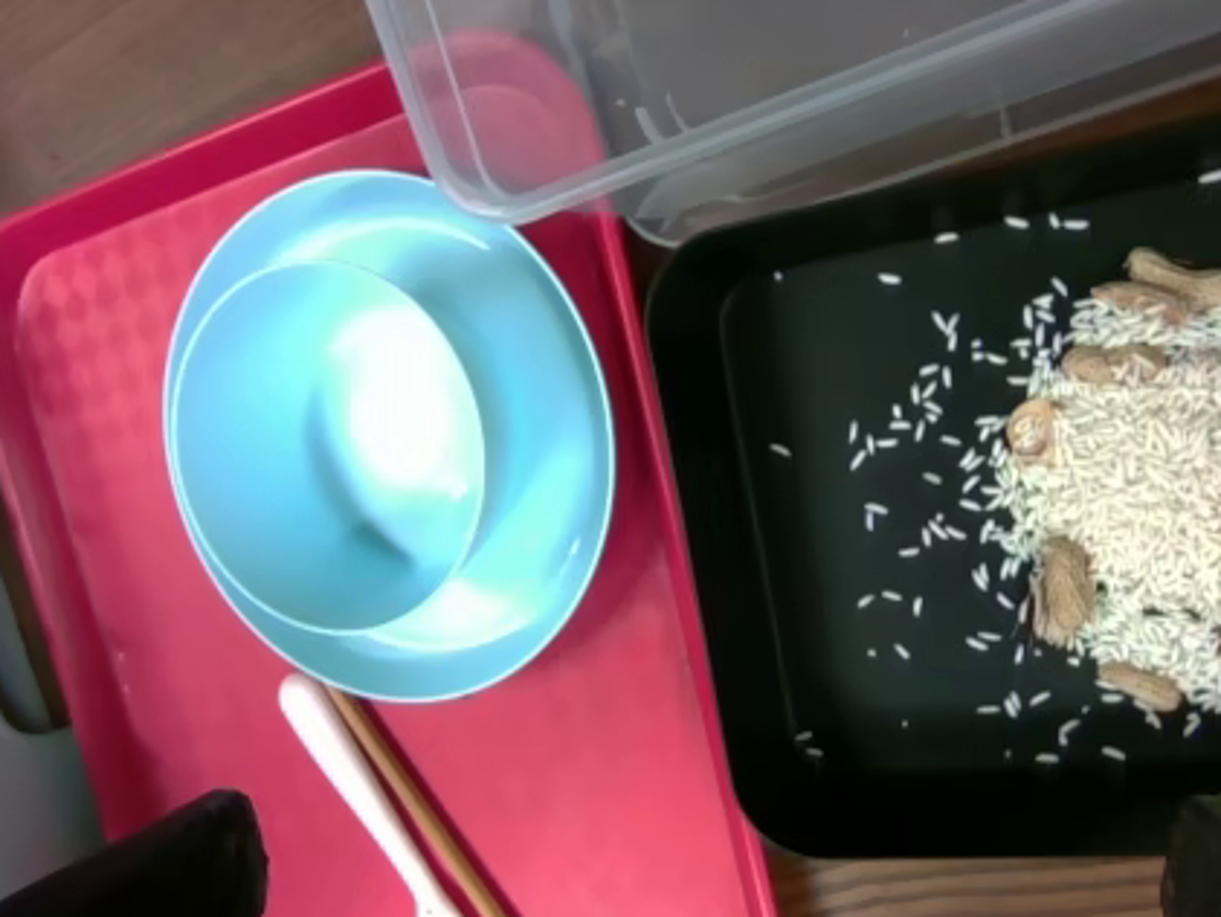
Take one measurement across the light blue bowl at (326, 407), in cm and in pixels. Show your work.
Physical size ≈ 12.1 cm
Edges: (327, 265), (327, 631)
Apparent size = 631 - 265 = 366 px
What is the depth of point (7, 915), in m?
0.07
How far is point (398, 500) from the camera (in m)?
0.35
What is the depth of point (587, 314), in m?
0.31
